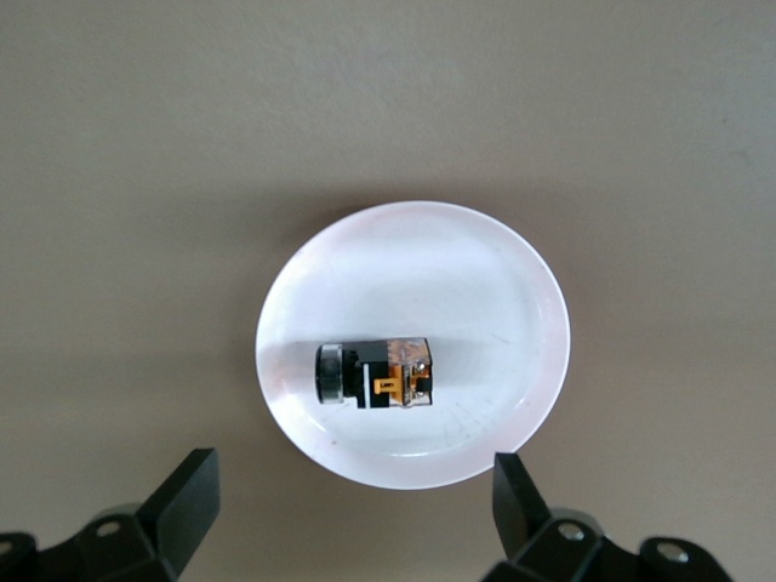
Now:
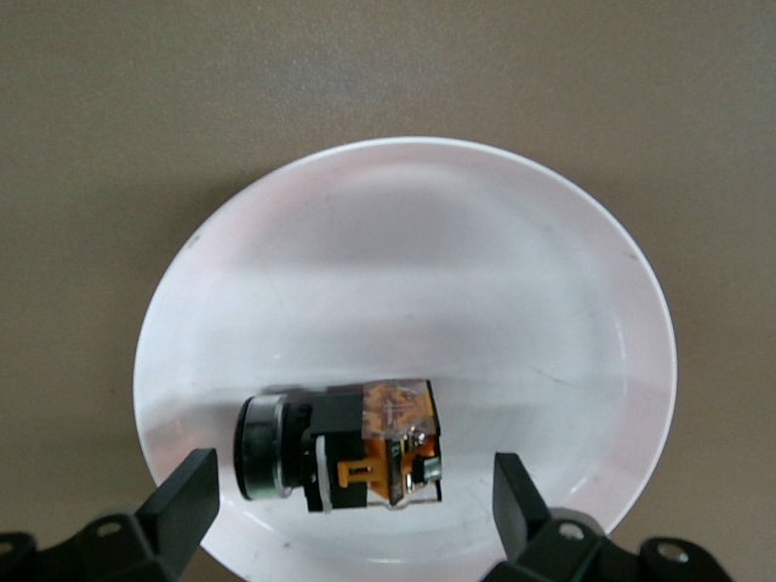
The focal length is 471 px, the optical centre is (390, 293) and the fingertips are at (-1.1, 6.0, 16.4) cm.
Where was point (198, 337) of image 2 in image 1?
[289, 309]
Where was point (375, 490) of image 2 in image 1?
[394, 397]
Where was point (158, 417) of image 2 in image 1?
[265, 357]
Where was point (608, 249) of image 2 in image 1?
[532, 264]
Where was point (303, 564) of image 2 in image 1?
[345, 454]
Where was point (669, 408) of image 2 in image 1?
[566, 363]
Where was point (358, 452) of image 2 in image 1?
[386, 374]
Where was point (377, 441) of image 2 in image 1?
[397, 368]
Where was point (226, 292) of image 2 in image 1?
[307, 283]
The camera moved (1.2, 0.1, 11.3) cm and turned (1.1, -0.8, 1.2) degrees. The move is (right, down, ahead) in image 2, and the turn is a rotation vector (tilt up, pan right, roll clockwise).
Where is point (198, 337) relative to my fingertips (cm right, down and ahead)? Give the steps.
Same point in image 1: (289, 309)
Lens distortion: small
With the camera's turn undone = (289, 309) rotated by (-1.1, 0.8, -1.2) degrees = (296, 320)
Disparity in x = 296 − 198 = 98 px
Pixels from centre = 296 − 390 = -94 px
Depth = (focal length × move right − pixels from centre × move ahead) / disparity = (471 × 1.2 − (-94) × 11.3) / 98 = (565.2 − (-1062.2)) / 98 = 1627.4 / 98 = 16.6 cm
Right of the camera = (x − centre x) × depth / focal length = (198 − 390) × 16.6 / 471 = -6.8 cm
Down from the camera = (y − centre y) × depth / focal length = (337 − 293) × 16.6 / 471 = 1.6 cm
From the fingertips = (right, down, depth) − fingertips = (-6.8, 1.6, 16.6) − (-1.1, 6.0, 16.4) = (-5.7, -4.4, 0.2) cm
Between the fingers? no
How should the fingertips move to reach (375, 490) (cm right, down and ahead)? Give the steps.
Same point in image 1: (394, 397)
Lens distortion: small
With the camera's turn undone = (394, 397) rotated by (-1.1, 0.8, -1.2) degrees = (403, 406)
Disparity in y = 406 − 490 = -84 px
Pixels from centre = 406 − 293 = 113 px
Depth = (focal length × move down − pixels from centre × move ahead) / disparity = (471 × 0.1 − 113 × 11.3) / (-84) = (47.1 − 1276.9) / (-84) = -1229.8 / (-84) = 14.6 cm
Right of the camera = (x − centre x) × depth / focal length = (375 − 390) × 14.6 / 471 = -0.5 cm
Down from the camera = (y − centre y) × depth / focal length = (490 − 293) × 14.6 / 471 = 6.1 cm
From the fingertips = (right, down, depth) − fingertips = (-0.5, 6.1, 14.6) − (-1.1, 6.0, 16.4) = (0.6, 0.1, -1.8) cm
Between the fingers? yes
